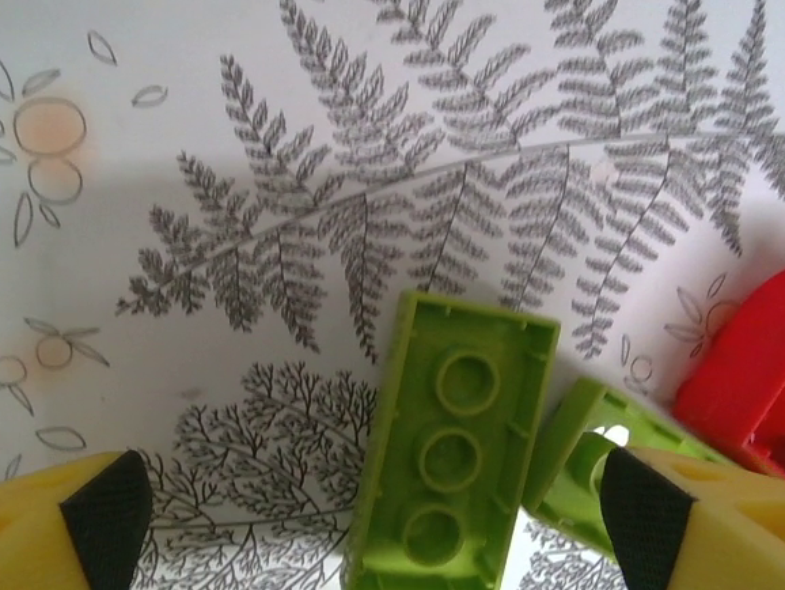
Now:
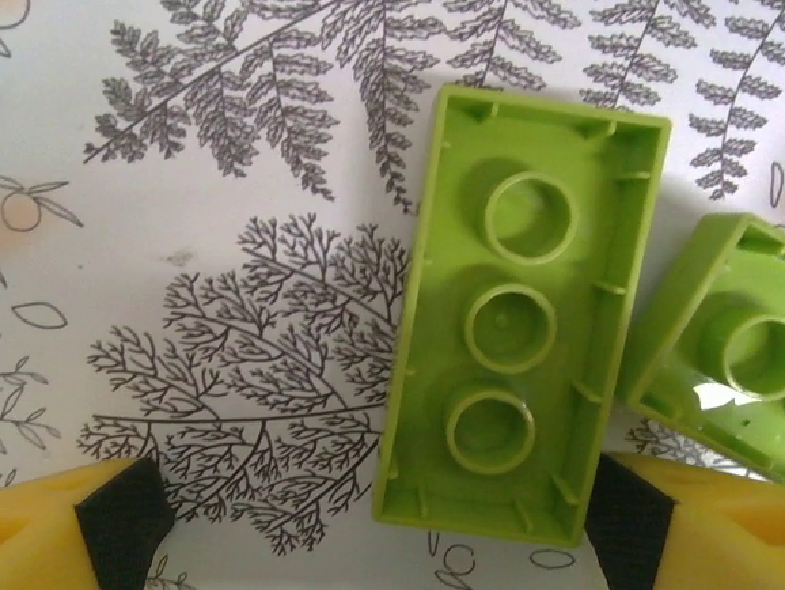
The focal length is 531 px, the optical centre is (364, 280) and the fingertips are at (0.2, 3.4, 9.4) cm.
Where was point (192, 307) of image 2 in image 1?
[198, 433]
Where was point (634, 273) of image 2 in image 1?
[536, 423]
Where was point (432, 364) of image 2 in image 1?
[395, 487]
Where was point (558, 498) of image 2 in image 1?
[480, 584]
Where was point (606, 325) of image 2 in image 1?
[515, 456]
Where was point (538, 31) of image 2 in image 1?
[474, 238]
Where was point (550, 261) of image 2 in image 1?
[479, 411]
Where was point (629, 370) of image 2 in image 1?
[530, 487]
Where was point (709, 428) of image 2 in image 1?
[582, 529]
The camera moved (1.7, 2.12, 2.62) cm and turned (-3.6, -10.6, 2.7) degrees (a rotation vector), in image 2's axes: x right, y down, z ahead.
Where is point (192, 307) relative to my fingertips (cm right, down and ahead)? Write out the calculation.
Match in image 1: (198, 433)
Lens distortion: small
Corrected for the turn = (198, 433) rotated by (3.6, 10.6, -2.7) degrees = (309, 397)
Disparity in x = 309 - 192 = 117 px
Pixels from centre = 309 - 364 = -55 px
Depth = (focal length × move right - pixels from centre × move ahead) / disparity = (531 × 1.7 - (-55) × 2.62) / 117 = (902.7 - (-144.1)) / 117 = 1046.8 / 117 = 8.9 cm
Right of the camera = (x - centre x) × depth / focal length = (192 - 364) × 8.9 / 531 = -2.9 cm
Down from the camera = (y - centre y) × depth / focal length = (307 - 280) × 8.9 / 531 = 0.5 cm
Offset = (right, down, depth) - fingertips = (-2.9, 0.5, 8.9) - (0.2, 3.4, 9.4) = (-3.1, -2.9, -0.5) cm
Is that point where the fingertips would close? no
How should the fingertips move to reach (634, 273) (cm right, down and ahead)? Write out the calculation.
Match in image 1: (536, 423)
Lens distortion: small
Corrected for the turn = (536, 423) rotated by (3.6, 10.6, -2.7) degrees = (656, 387)
Disparity in y = 387 - 273 = 114 px
Pixels from centre = 387 - 280 = 107 px
Depth = (focal length × move down - pixels from centre × move ahead) / disparity = (531 × 2.12 - 107 × 2.62) / 114 = (1125.72 - 280.34) / 114 = 845.38 / 114 = 7.4 cm
Right of the camera = (x - centre x) × depth / focal length = (634 - 364) × 7.4 / 531 = 3.8 cm
Down from the camera = (y - centre y) × depth / focal length = (273 - 280) × 7.4 / 531 = -0.1 cm
Offset = (right, down, depth) - fingertips = (3.8, -0.1, 7.4) - (0.2, 3.4, 9.4) = (3.6, -3.5, -2.0) cm
Is that point where the fingertips would close? no
